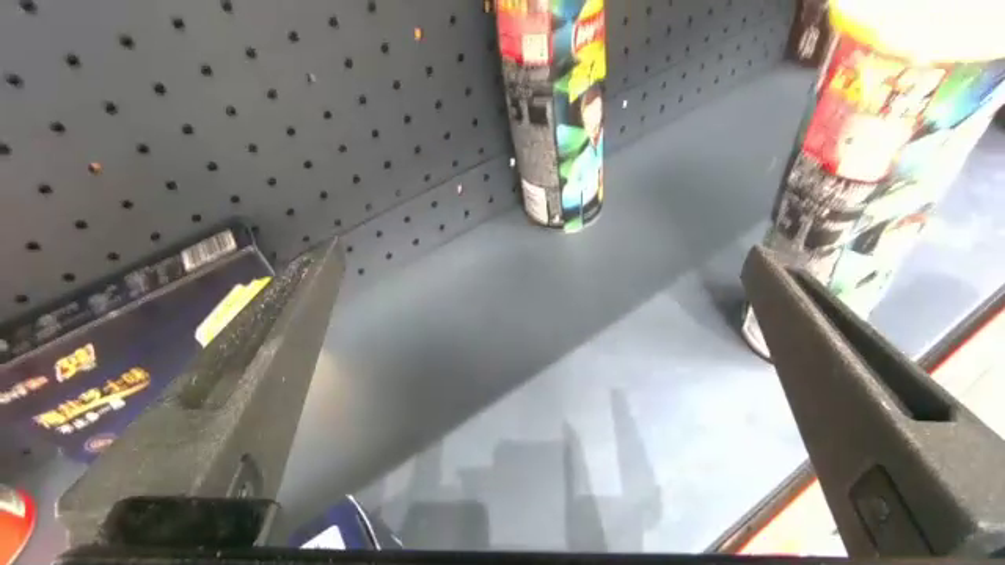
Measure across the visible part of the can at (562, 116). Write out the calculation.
True size ≈ 6.5 cm
Edge pixels: (509, 116), (602, 116)
Size in the image = 602 − 509 = 93 px
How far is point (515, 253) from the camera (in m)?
0.41
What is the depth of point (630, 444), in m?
0.29
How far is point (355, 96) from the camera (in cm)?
32.2
